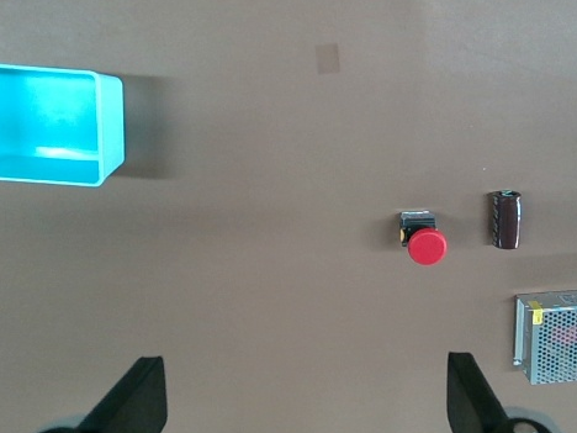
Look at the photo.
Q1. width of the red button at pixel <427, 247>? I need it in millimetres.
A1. 38 mm.

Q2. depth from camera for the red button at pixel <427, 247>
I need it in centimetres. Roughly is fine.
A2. 48 cm.

